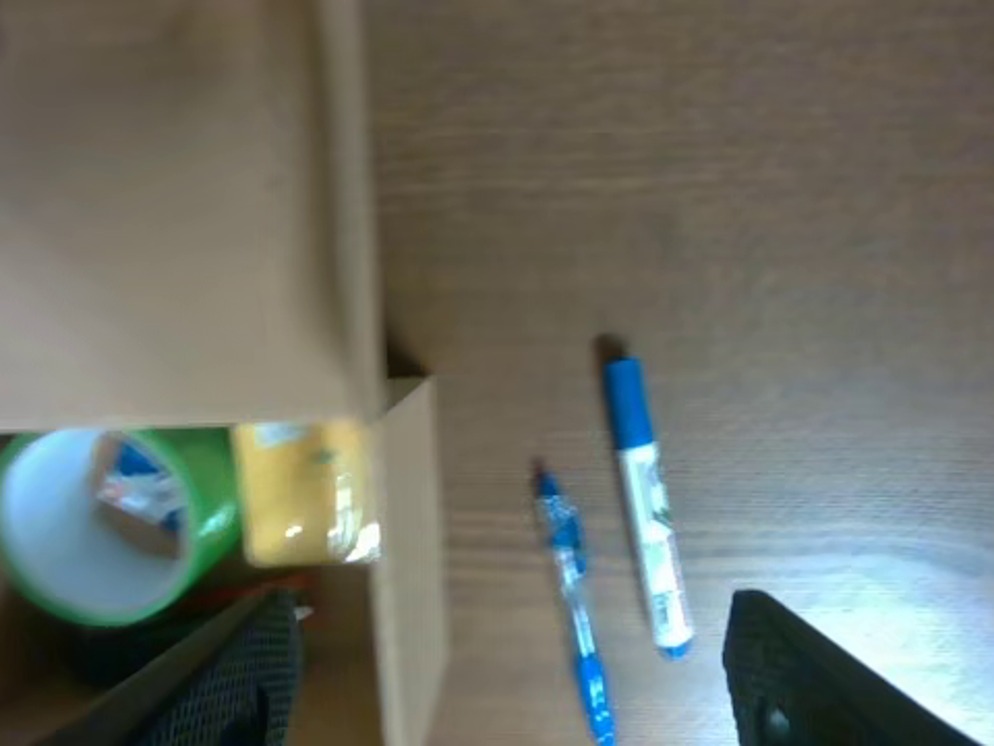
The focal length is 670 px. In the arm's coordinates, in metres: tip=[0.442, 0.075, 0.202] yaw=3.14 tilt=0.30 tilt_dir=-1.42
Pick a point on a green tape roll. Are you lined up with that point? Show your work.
Green tape roll: at (90, 572)
Spot straight below the gripper: (538, 388)
Gap right in the image ≈ -0.194 m
Gap up in the image ≈ -0.079 m
Image right, in the arm's axes = (cos(yaw), sin(yaw)) = (cos(3.14), sin(3.14)) = (-1.000, 0.002)
Image up, in the arm's axes = (-sin(yaw), cos(yaw)) = (-0.002, -1.000)
Move = gap right * image right + gap up * image up = -0.194 * (-1.000, 0.002) + (-0.079) * (-0.002, -1.000) = (0.194, 0.079) m
New position = tip + move = (0.442, 0.075) + (0.194, 0.079) = (0.636, 0.154) m
Distance to move = sqrt(0.194^2 + 0.079^2) = 0.209 m
Lined up (within 0.02 m)? 0.209 >= 0.02, so no
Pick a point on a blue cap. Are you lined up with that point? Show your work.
Blue cap: at (624, 376)
Spot straight below the gripper: (538, 388)
Gap right in the image ≈ 0.037 m
Gap up in the image ≈ 0.008 m
Image right, in the arm's axes = (cos(yaw), sin(yaw)) = (cos(3.14), sin(3.14)) = (-1.000, 0.002)
Image up, in the arm's axes = (-sin(yaw), cos(yaw)) = (-0.002, -1.000)
Move = gap right * image right + gap up * image up = 0.037 * (-1.000, 0.002) + 0.008 * (-0.002, -1.000) = (-0.037, -0.008) m
New position = tip + move = (0.442, 0.075) + (-0.037, -0.008) = (0.405, 0.067) m
Distance to move = sqrt((-0.037)^2 + (-0.008)^2) = 0.038 m
Lined up (within 0.02 m)? 0.038 >= 0.02, so no
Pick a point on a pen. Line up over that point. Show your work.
Pen: at (558, 514)
Spot straight below the gripper: (538, 388)
Gap right in the image ≈ 0.009 m
Gap up in the image ≈ -0.057 m
Image right, in the arm's axes = (cos(yaw), sin(yaw)) = (cos(3.14), sin(3.14)) = (-1.000, 0.002)
Image up, in the arm's axes = (-sin(yaw), cos(yaw)) = (-0.002, -1.000)
Move = gap right * image right + gap up * image up = 0.009 * (-1.000, 0.002) + (-0.057) * (-0.002, -1.000) = (-0.009, 0.057) m
New position = tip + move = (0.442, 0.075) + (-0.009, 0.057) = (0.433, 0.132) m
Distance to move = sqrt((-0.009)^2 + 0.057^2) = 0.058 m
Lined up before moving (within 0.02 m)? 0.058 >= 0.02, so no
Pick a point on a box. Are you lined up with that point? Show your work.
Box: at (117, 237)
Spot straight below the gripper: (538, 388)
Gap right in the image ≈ -0.126 m
Gap up in the image ≈ 0.060 m
Image right, in the arm's axes = (cos(yaw), sin(yaw)) = (cos(3.14), sin(3.14)) = (-1.000, 0.002)
Image up, in the arm's axes = (-sin(yaw), cos(yaw)) = (-0.002, -1.000)
Move = gap right * image right + gap up * image up = -0.126 * (-1.000, 0.002) + 0.060 * (-0.002, -1.000) = (0.126, -0.060) m
New position = tip + move = (0.442, 0.075) + (0.126, -0.060) = (0.568, 0.015) m
Distance to move = sqrt(0.126^2 + (-0.060)^2) = 0.140 m
Lined up (within 0.02 m)? 0.140 >= 0.02, so no
